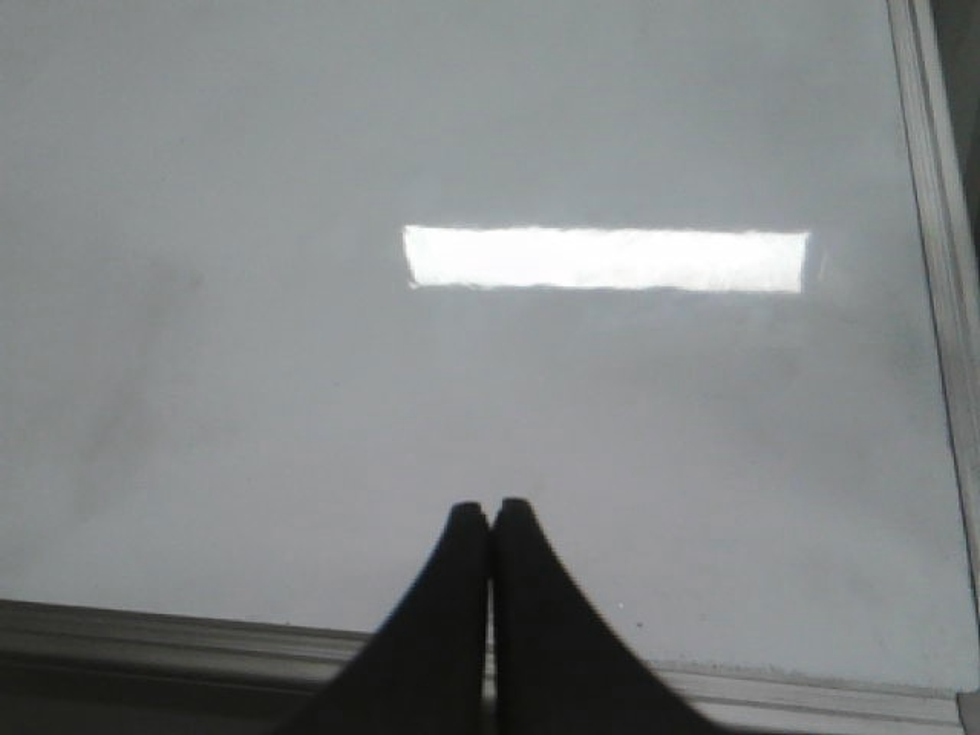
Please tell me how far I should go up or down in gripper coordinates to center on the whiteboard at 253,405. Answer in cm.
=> down by 5.6
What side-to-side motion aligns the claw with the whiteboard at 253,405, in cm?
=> left by 9.6
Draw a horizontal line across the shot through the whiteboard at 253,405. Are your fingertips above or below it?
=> below
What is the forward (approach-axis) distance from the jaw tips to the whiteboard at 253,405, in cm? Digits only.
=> 18.1
